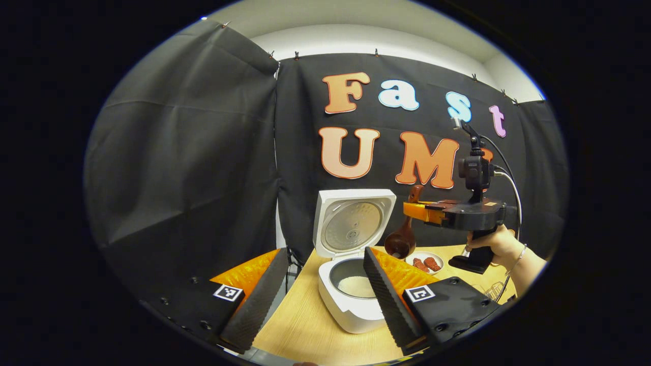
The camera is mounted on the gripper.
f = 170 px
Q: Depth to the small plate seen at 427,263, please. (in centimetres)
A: 57.2 cm
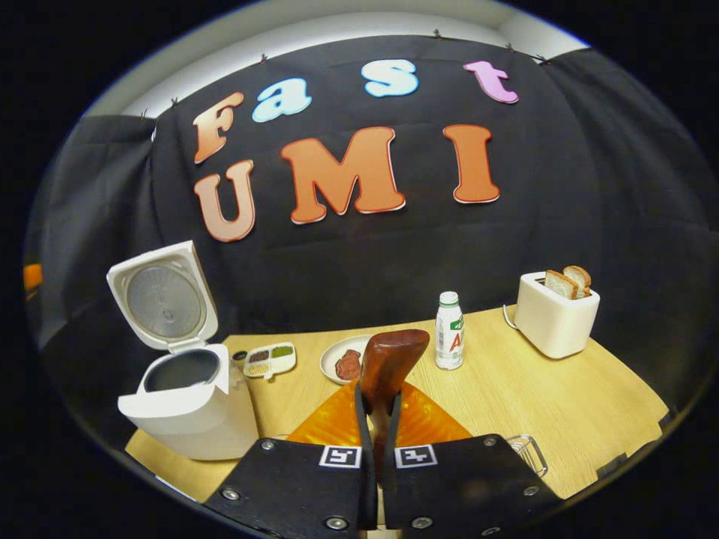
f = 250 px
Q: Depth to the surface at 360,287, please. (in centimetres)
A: 81.0 cm
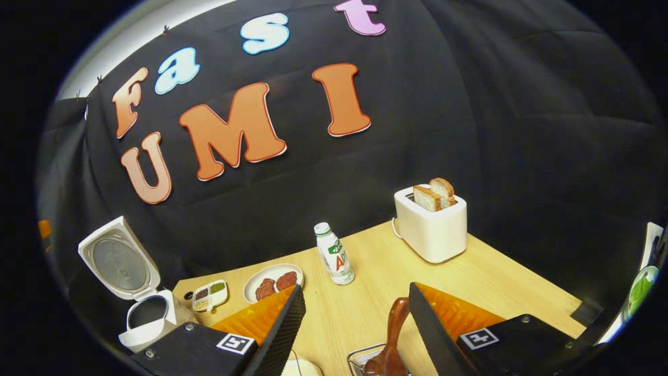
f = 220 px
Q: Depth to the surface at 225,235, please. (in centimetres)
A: 79.4 cm
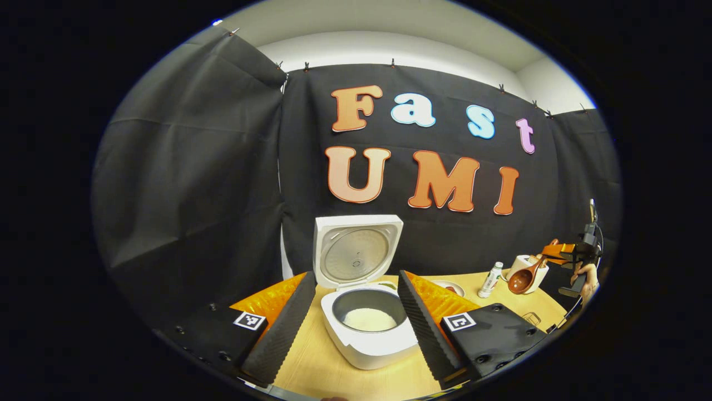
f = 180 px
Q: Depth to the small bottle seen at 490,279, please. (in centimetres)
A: 52.0 cm
